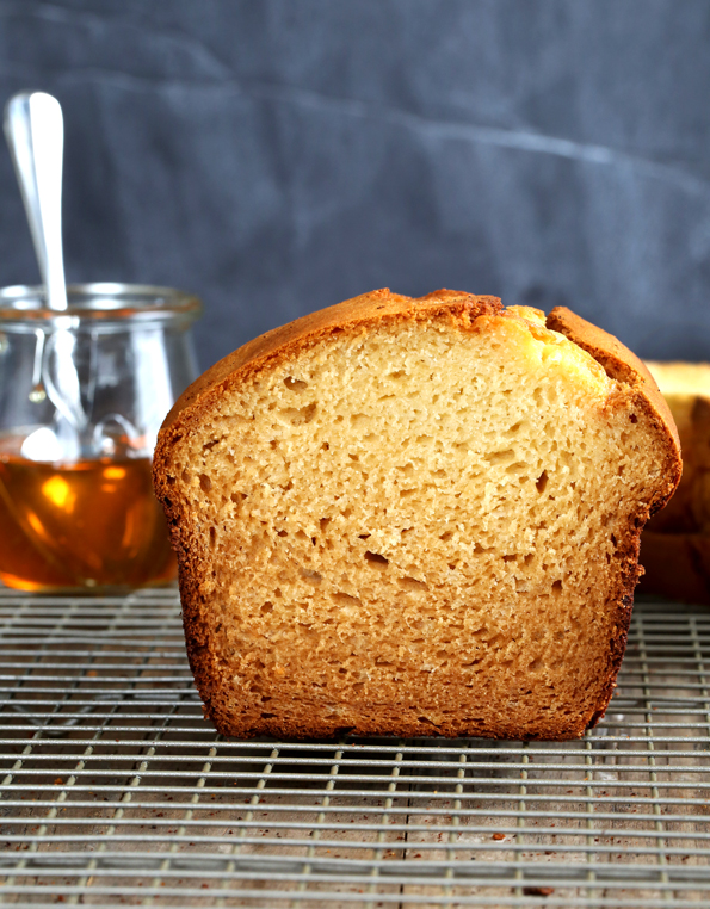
the loaf of bread at pixel [415, 519] distance from viewpoint = 34.1 cm
viewer distance to the spot at [403, 363] = 33.1 cm
range to the spot at [604, 577] = 34.5 cm
measured depth of the spot at [370, 665] = 35.0 cm
